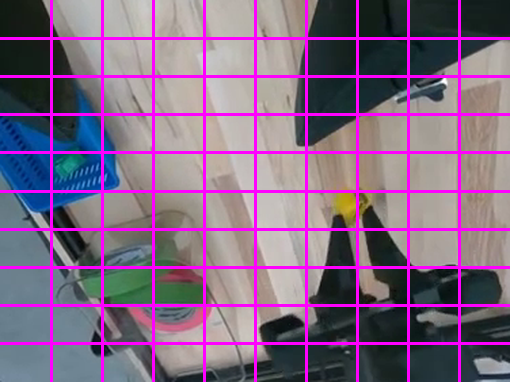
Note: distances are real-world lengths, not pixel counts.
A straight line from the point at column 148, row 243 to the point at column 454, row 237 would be 41.3 cm long.
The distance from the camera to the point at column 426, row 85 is 47.5 cm.
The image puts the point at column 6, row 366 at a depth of 209.6 cm.
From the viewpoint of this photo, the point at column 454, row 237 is 61.9 cm away.
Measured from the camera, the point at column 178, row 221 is 55.9 cm away.
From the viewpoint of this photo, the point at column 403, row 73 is 7.1 cm away.
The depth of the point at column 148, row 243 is 52.1 cm.
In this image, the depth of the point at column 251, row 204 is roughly 56.7 cm.
